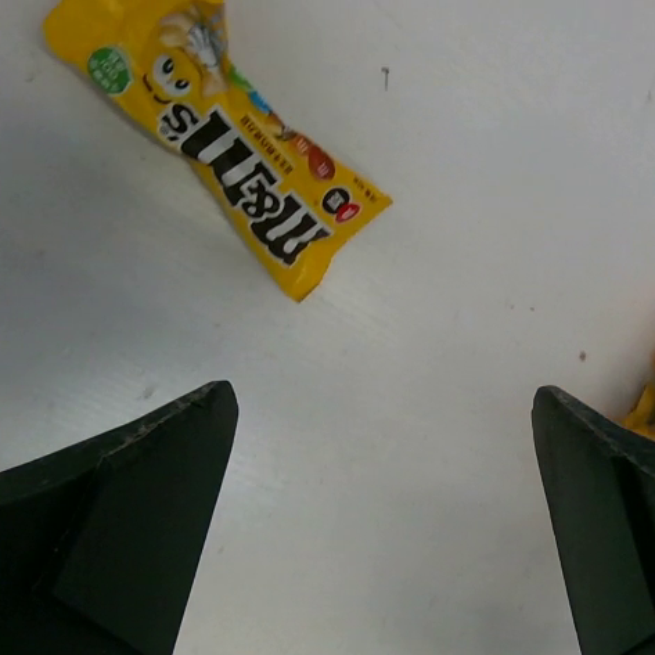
(1) how far r the fingers from the yellow candy packet near <154, 51>
(1) 27 inches (2) 6 inches (3) 12 inches
Solution: (2)
